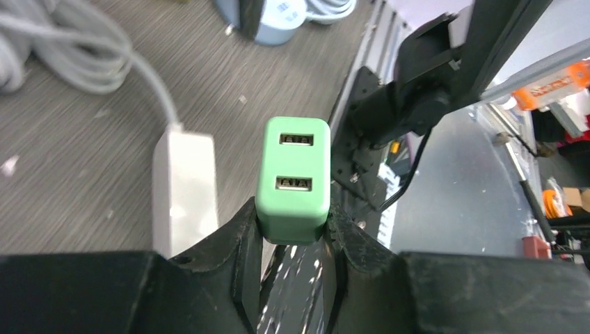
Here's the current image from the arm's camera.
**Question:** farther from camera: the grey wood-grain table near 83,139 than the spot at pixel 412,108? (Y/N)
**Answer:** N

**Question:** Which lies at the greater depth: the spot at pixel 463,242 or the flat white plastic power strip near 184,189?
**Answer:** the spot at pixel 463,242

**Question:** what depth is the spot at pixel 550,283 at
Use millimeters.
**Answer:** 32 mm

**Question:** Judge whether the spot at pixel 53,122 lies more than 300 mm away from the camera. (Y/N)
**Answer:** N

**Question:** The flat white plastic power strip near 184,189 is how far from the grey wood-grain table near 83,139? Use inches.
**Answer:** 3.5 in

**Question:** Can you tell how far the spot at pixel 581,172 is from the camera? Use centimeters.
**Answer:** 395.0 cm

